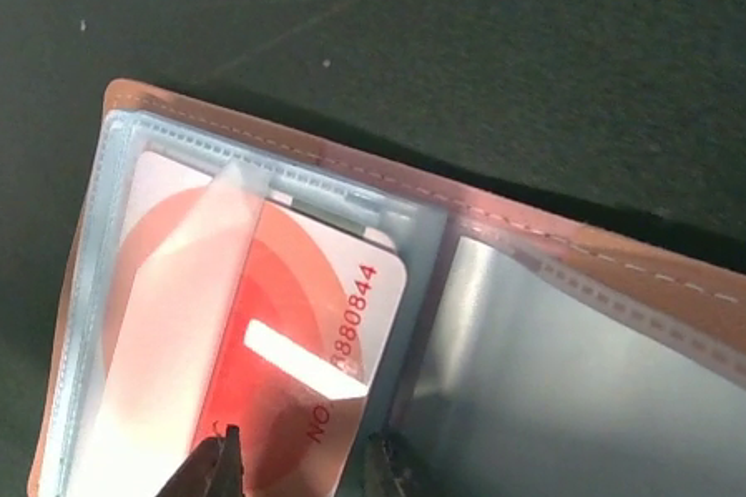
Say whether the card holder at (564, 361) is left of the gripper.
No
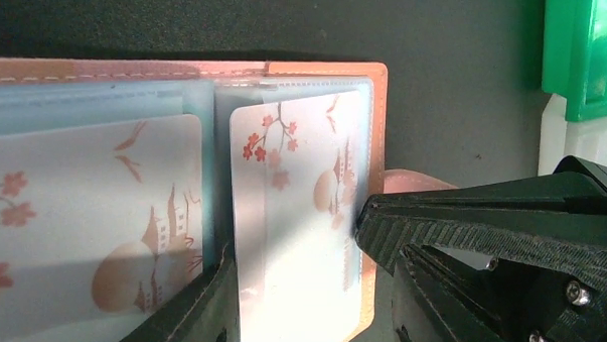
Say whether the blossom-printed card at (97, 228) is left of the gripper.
Yes
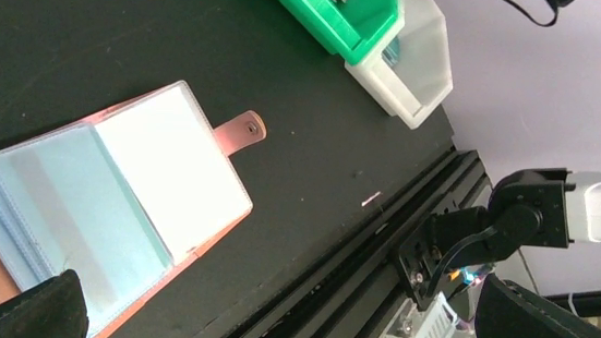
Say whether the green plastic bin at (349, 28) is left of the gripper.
No
